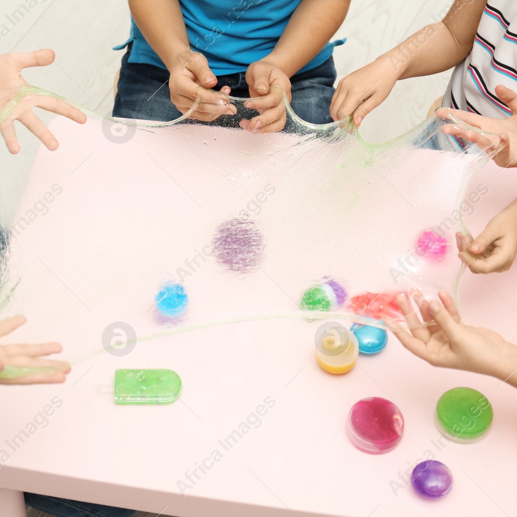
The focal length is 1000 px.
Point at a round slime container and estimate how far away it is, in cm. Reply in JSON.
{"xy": [375, 425], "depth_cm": 100.0}
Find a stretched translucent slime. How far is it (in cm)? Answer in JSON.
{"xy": [216, 223], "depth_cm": 109.9}
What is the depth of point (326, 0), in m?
1.414
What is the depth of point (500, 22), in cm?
135.3
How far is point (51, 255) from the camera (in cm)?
106.1
